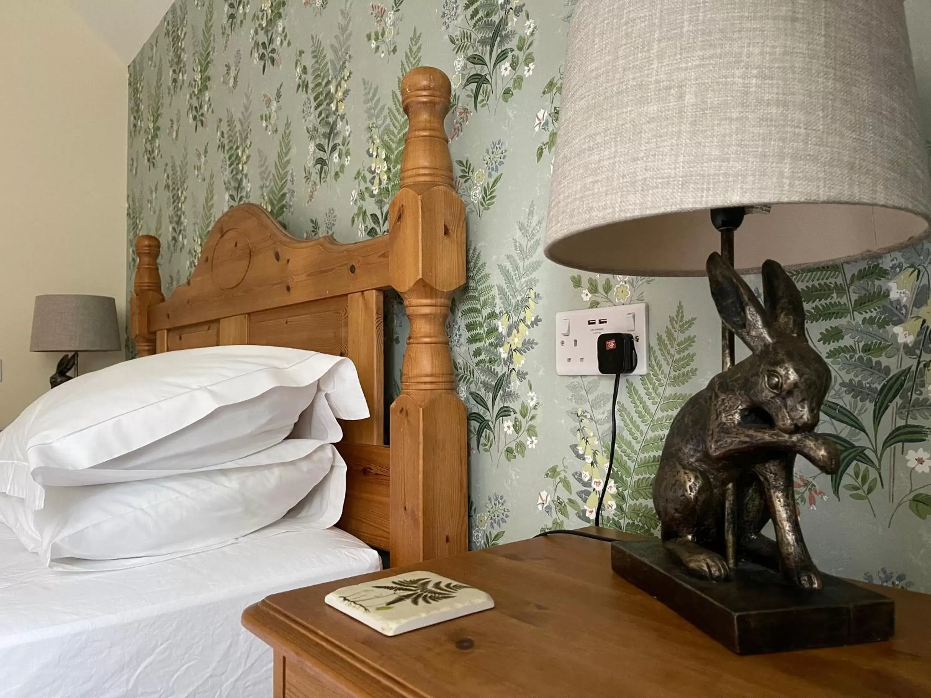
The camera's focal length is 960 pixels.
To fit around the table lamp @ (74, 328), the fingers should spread 0.28 meters.
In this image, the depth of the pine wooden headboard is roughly 1.71 meters.
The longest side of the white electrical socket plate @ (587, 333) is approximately 0.13 meters.
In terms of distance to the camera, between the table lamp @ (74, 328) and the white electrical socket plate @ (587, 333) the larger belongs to the table lamp.
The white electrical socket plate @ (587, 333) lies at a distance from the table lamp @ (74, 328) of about 2.11 meters.
